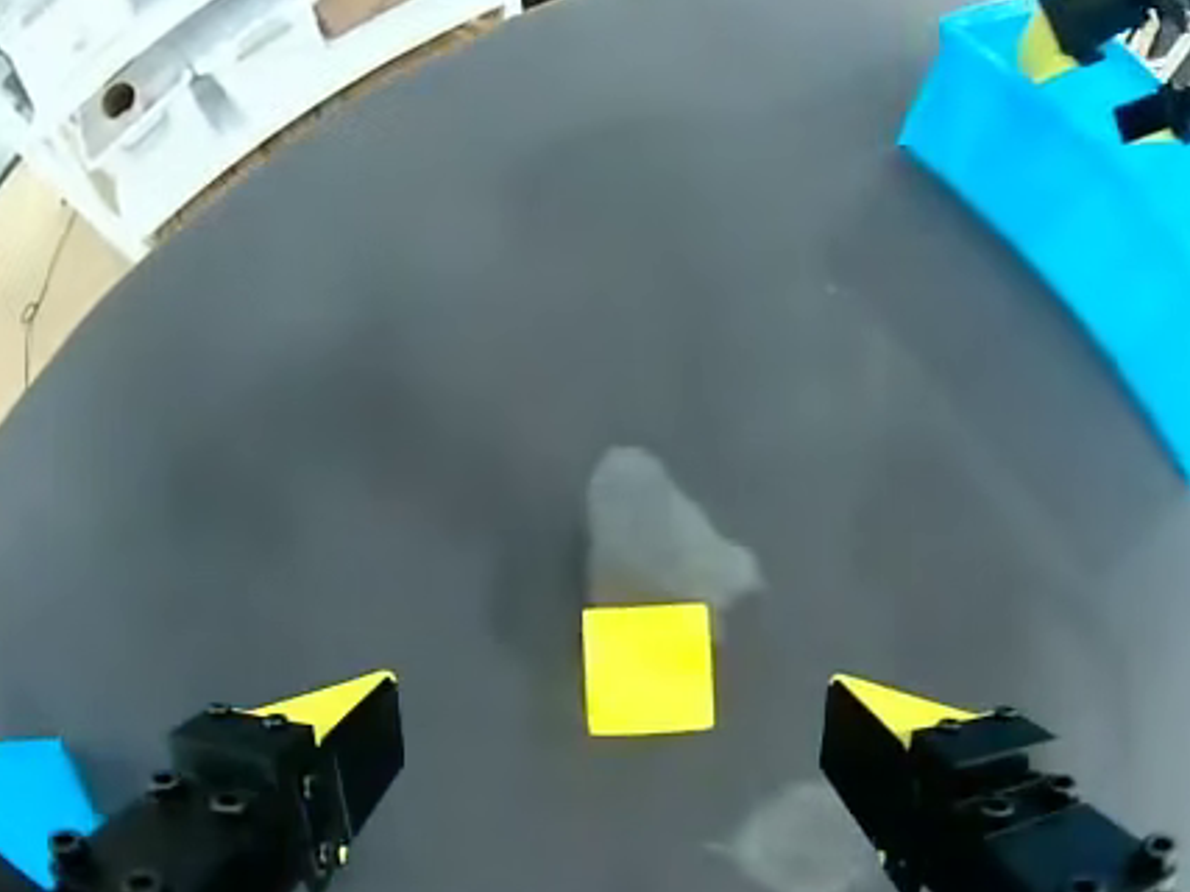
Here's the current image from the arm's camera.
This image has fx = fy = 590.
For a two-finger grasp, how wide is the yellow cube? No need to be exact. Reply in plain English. I'd put it at 29 mm.
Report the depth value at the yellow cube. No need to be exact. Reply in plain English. Estimated at 128 mm.
